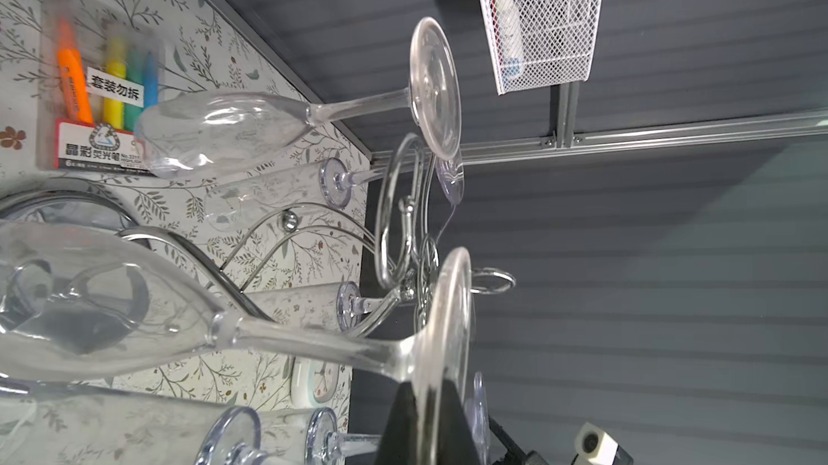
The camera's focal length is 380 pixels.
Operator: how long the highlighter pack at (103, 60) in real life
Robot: approximately 129 millimetres
